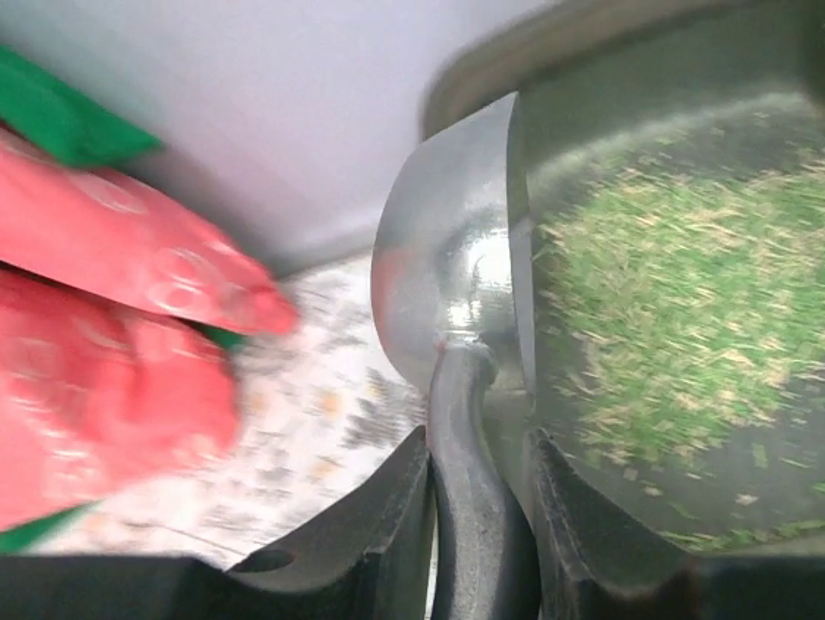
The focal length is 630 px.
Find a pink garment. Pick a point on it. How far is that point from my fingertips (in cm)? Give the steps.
Where the fingertips would meet: at (482, 439), depth ≈ 14.9 cm
Pink garment: at (80, 226), depth ≈ 29.3 cm
Ahead = object depth - fingertip depth = 29.3 - 14.9 = 14.4 cm
Right of the fingertips ≈ -19.1 cm
Down from the fingertips ≈ -8.1 cm
Total distance = √(ahead² + right² + down²) = √(14.4² + (-19.1)² + (-8.1)²) = 25.3 cm
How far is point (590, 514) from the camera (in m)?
0.092
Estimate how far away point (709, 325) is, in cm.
32.6
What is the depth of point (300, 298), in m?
0.442
